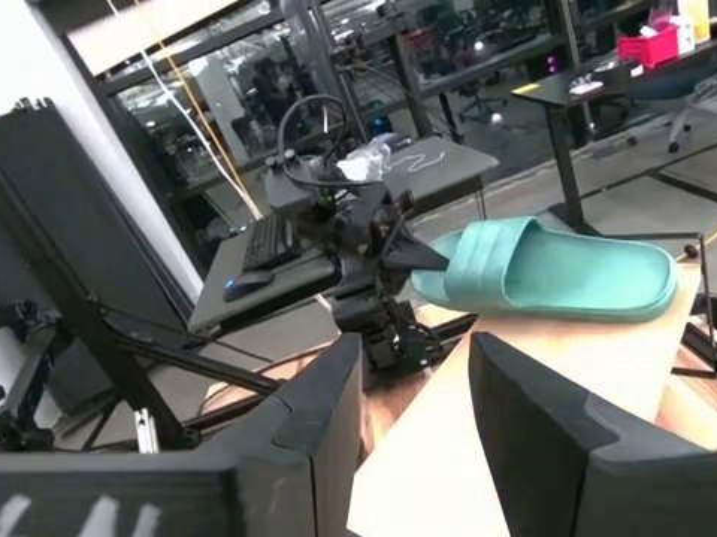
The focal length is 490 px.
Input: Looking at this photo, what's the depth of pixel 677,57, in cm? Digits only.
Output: 214.4
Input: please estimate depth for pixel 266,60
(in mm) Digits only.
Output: 3603
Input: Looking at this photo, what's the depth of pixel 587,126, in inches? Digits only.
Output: 147.9
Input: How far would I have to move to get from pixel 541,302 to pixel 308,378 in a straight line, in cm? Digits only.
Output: 44.0
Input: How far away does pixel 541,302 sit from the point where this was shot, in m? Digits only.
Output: 0.476
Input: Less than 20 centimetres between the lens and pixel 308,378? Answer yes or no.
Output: yes
